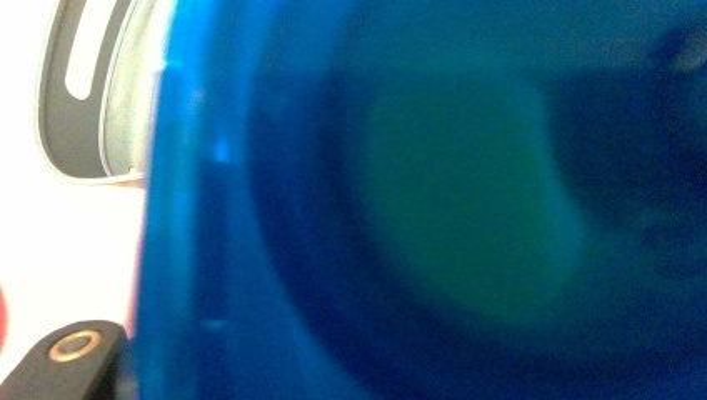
How far would I have to move to get from the surface at (125, 169) to the surface at (87, 307) in a straight line? (in cm)
Answer: 7.4 cm
Need depth of the surface at (60, 120) from the camera. (in cm)
Answer: 16.5 cm
How far off is the surface at (87, 307) from whoever took this picture? (in cm)
Answer: 18.4 cm
What's the camera's distance to the surface at (20, 159)? (in cm)
Answer: 19.6 cm
